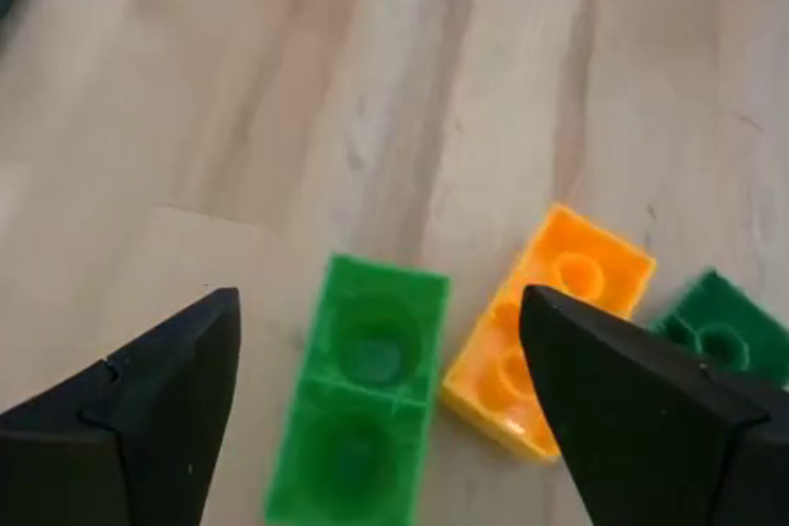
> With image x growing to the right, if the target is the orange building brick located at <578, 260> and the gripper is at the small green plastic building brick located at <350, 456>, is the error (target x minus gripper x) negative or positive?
positive
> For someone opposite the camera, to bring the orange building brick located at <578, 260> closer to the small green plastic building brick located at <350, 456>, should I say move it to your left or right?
right
